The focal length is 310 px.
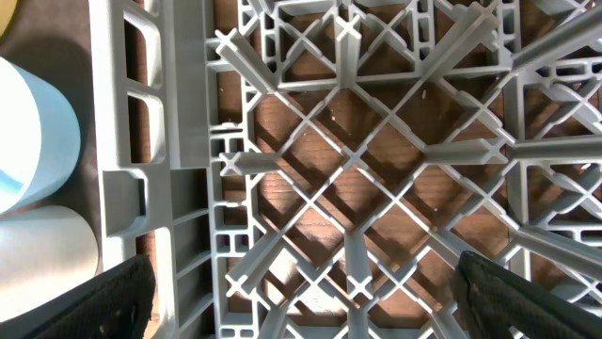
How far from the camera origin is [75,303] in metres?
0.06

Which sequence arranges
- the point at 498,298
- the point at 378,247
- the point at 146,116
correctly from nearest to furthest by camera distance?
the point at 498,298, the point at 378,247, the point at 146,116

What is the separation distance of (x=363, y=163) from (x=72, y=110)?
0.750 ft

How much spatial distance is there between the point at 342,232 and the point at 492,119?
11.4 cm

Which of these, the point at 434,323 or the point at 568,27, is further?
the point at 434,323

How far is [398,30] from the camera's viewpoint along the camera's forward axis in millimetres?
201

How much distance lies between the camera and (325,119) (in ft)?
0.71

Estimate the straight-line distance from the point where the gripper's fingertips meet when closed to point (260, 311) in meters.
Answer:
0.14

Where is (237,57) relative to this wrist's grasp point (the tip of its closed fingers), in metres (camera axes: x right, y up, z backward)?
(-0.028, 0.086, -0.047)

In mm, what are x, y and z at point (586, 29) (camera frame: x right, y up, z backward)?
(124, 59, -130)

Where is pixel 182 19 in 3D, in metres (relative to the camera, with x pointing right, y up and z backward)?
(-0.071, 0.092, -0.188)

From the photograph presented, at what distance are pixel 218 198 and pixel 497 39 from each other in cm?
20.9

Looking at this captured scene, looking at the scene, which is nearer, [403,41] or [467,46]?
[467,46]

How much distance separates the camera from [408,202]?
21.2 centimetres

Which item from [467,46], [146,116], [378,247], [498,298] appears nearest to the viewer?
[498,298]

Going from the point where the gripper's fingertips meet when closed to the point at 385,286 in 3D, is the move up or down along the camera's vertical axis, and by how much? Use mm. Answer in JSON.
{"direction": "down", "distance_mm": 43}

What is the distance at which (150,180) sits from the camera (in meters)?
0.15

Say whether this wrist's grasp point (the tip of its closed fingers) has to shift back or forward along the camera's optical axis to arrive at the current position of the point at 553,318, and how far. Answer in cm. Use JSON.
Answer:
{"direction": "back", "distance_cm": 3.5}

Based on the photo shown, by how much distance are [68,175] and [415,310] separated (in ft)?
0.92

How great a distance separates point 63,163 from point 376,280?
245 mm

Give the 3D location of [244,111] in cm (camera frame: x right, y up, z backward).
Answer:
(-3.7, 3.9, -20.9)

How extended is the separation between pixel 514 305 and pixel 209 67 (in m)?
0.21

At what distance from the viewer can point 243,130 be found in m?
0.22

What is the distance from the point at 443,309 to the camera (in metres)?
0.20

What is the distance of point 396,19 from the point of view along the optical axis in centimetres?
18.7

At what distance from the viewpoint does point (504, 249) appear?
0.19 metres

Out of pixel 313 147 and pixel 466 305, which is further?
pixel 313 147
